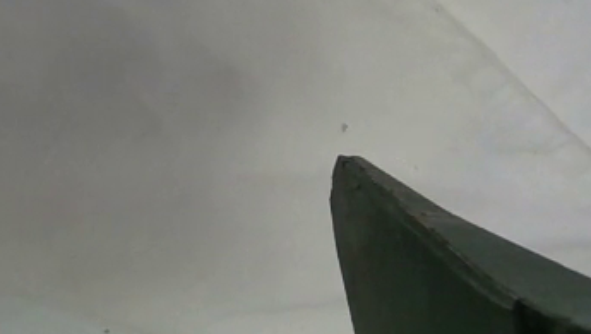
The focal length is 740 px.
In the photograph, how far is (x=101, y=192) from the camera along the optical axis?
0.606 ft

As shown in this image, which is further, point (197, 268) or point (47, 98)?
point (197, 268)

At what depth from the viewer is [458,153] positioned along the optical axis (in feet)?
0.781

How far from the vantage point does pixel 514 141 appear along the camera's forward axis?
247mm

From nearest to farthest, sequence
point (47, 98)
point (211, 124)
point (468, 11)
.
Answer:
point (47, 98), point (211, 124), point (468, 11)

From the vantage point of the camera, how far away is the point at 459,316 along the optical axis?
0.305ft

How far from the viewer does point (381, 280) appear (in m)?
0.123

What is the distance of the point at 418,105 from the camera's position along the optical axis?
220 mm

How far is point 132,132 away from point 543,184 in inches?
5.82

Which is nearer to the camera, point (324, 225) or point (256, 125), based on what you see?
point (256, 125)

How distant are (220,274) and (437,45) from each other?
0.089m

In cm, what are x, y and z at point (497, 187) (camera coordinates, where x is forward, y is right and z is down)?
(25.5, 6.3, 0.6)

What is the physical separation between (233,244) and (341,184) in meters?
0.074

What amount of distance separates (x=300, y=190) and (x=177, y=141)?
4.4 centimetres

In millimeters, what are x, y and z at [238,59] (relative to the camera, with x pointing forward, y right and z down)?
(184, -14, -27)

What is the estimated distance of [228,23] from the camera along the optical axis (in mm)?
177

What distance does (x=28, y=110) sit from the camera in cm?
16.3

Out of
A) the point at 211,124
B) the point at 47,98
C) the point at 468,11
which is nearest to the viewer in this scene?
the point at 47,98

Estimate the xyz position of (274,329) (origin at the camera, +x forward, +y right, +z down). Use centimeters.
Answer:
(24.1, -0.7, 5.0)

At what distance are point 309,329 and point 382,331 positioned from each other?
0.129m

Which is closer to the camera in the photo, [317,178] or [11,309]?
[11,309]

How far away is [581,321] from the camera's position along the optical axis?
7.6 centimetres
